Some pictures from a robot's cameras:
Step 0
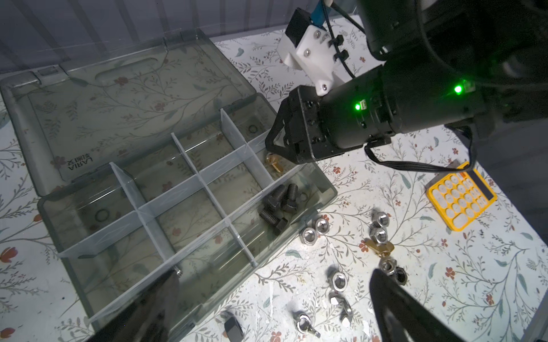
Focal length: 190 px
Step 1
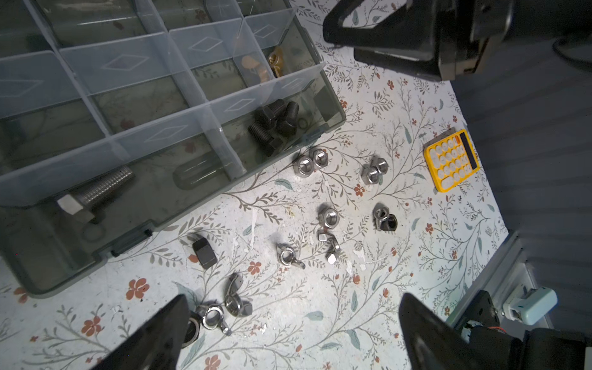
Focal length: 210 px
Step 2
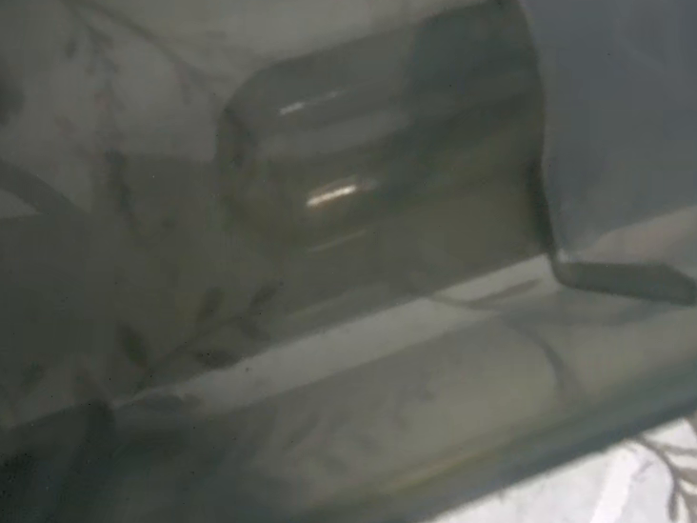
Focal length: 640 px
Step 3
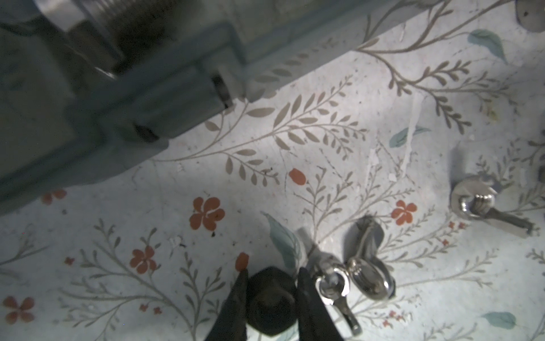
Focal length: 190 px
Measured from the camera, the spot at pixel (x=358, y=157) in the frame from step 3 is 10.0 cm away.
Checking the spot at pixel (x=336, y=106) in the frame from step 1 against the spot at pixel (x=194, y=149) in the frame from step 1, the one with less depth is the spot at pixel (x=194, y=149) in the frame from step 1.
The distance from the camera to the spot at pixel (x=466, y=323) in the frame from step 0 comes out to 30.5 cm.
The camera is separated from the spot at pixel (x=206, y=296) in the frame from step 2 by 9.5 cm.
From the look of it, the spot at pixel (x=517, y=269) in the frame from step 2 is 10.8 cm from the camera.
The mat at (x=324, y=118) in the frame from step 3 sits 9.6 cm from the camera.
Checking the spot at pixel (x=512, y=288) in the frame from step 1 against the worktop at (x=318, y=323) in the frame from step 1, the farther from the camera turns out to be the spot at pixel (x=512, y=288) in the frame from step 1.
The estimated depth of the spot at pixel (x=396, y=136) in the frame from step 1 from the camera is 37.4 cm.
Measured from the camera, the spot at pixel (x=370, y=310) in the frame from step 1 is 29.2 cm away.
